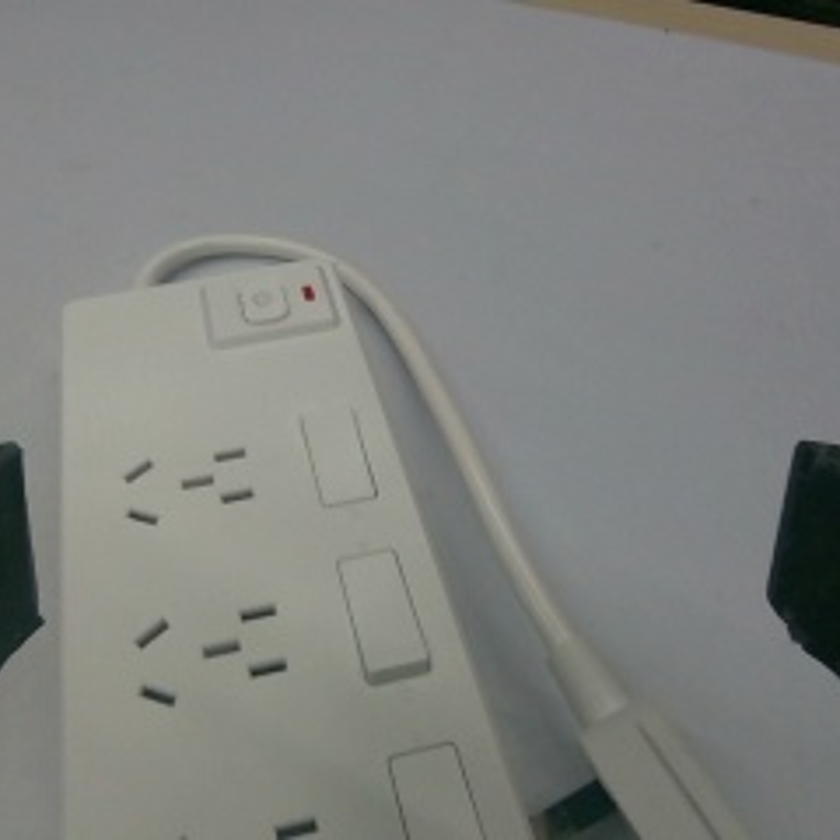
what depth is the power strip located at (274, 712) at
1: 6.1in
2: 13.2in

1

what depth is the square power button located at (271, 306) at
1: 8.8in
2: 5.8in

1

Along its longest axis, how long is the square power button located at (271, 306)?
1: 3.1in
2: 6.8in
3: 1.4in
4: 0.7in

3

